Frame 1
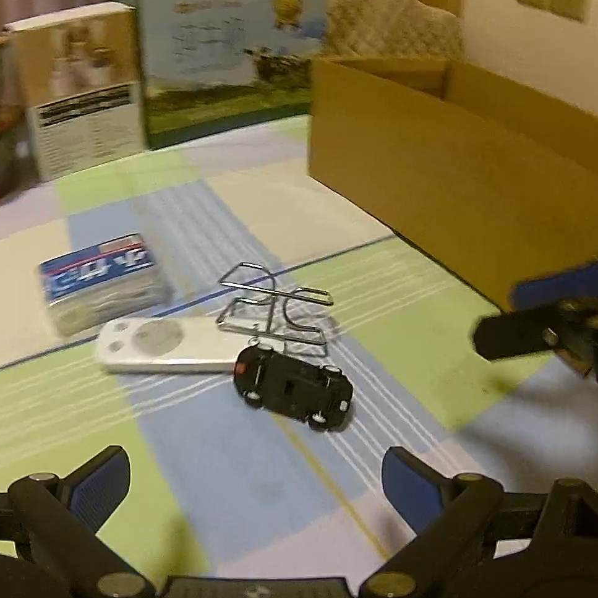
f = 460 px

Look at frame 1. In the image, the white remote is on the left.
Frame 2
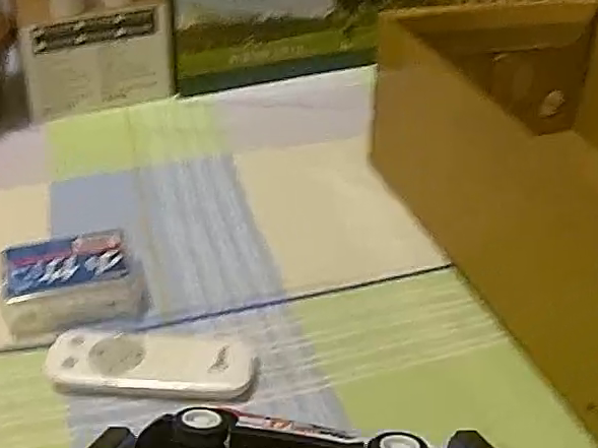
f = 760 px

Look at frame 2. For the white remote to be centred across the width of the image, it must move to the right.
